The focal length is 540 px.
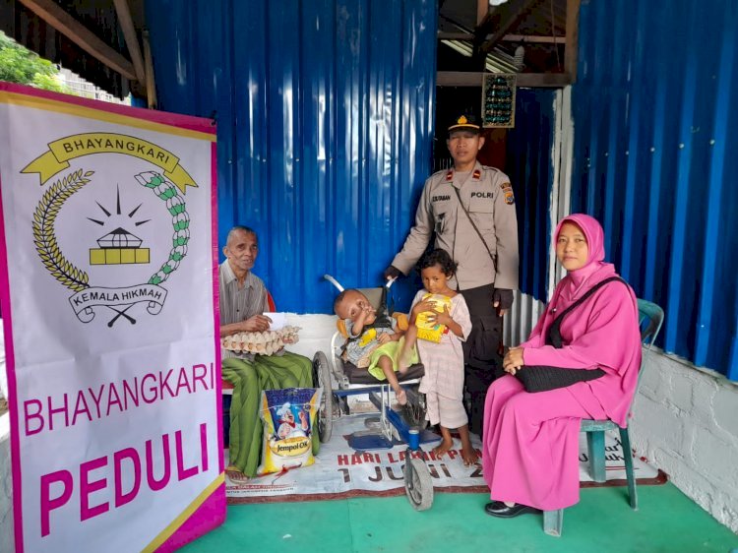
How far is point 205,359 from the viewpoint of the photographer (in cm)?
251

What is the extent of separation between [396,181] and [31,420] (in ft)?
10.1

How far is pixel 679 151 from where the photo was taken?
2947 mm

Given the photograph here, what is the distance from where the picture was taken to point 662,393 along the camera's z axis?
3.16 meters

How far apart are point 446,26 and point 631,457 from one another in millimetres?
6311

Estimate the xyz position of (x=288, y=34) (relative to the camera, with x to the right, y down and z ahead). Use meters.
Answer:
(-0.61, -1.83, 4.09)

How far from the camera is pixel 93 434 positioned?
6.90 ft

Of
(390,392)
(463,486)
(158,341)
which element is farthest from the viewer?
(390,392)

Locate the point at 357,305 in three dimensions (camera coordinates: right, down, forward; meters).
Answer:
(-0.08, 0.19, 3.61)

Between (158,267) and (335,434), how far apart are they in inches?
80.5

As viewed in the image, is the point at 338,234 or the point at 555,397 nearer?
the point at 555,397

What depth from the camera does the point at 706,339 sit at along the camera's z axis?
280cm

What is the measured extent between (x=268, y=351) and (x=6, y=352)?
1765 millimetres

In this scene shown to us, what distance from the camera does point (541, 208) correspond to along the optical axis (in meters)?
4.46

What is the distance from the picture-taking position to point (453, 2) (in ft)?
20.6

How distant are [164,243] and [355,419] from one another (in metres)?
2.32

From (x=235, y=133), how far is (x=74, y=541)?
2961 mm

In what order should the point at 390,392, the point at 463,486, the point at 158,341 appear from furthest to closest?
the point at 390,392
the point at 463,486
the point at 158,341

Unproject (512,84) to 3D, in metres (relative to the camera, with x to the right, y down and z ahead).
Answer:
(1.09, -1.47, 4.11)

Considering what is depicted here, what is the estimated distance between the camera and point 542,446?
2.56 metres

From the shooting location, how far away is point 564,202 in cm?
426

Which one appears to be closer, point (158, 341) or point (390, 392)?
point (158, 341)

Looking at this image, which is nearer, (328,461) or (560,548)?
(560,548)
